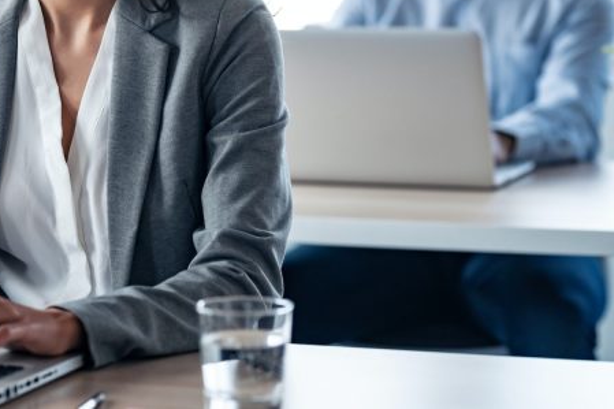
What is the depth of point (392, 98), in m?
2.365
